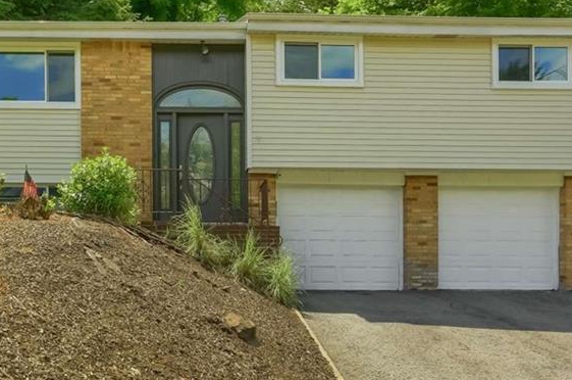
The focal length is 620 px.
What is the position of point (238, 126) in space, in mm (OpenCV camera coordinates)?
(-977, -1260, 12523)

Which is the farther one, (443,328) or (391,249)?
(391,249)

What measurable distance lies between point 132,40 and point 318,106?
12.6 ft

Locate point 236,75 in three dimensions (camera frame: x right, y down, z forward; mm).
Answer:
(-1018, -2270, 12572)

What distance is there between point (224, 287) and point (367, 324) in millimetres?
2348

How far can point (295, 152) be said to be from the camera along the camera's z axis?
11929 mm

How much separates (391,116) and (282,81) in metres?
2.21

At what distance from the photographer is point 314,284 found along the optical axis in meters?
12.2

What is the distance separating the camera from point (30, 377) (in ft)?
10.8

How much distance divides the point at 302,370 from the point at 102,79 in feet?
26.9

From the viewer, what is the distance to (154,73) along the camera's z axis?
484 inches

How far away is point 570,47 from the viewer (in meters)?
12.9

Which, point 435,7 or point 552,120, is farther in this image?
point 435,7

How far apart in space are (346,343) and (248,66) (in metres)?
6.22

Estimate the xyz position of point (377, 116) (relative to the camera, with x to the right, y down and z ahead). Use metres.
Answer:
(1.74, -1.38, 12.28)

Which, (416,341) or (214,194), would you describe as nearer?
(416,341)

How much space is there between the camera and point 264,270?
9406 millimetres

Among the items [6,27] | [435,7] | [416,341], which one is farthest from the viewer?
[435,7]

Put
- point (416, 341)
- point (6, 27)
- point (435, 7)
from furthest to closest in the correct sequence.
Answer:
point (435, 7) > point (6, 27) > point (416, 341)

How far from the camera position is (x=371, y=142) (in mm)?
12209

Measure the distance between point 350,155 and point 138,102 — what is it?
4.25 metres

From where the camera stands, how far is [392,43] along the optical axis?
12474 millimetres

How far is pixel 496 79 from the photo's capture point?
1265 centimetres
